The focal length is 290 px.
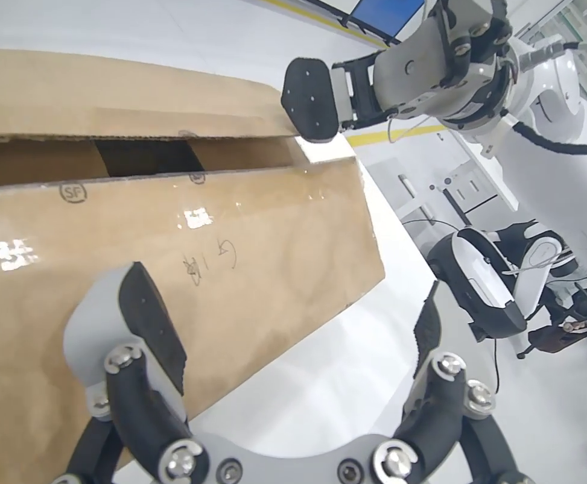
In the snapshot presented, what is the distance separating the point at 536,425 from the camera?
187.9 centimetres

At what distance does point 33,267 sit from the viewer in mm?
108

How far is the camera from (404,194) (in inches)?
90.76

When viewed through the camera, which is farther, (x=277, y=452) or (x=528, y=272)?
(x=528, y=272)

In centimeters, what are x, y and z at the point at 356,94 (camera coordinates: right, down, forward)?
(4.6, -10.7, 21.9)

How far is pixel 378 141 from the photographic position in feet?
8.279

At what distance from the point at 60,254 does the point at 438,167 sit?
3444mm

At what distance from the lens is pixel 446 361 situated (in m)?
0.081

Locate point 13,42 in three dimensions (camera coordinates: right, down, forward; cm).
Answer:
(-102.2, -73.4, 101.3)

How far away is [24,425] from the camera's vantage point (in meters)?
0.089

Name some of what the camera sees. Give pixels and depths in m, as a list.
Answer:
- white bench (320, 367): 0.380 m
- cardboard box (49, 290): 0.108 m

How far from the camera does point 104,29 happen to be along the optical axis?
4.290 ft

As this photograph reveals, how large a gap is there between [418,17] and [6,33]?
4.517m

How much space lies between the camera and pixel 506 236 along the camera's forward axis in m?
1.857

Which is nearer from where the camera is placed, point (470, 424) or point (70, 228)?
point (470, 424)

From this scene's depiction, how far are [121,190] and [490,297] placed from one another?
189.5cm

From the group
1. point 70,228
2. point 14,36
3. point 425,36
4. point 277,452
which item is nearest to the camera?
point 70,228

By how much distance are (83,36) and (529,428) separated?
11.103 feet
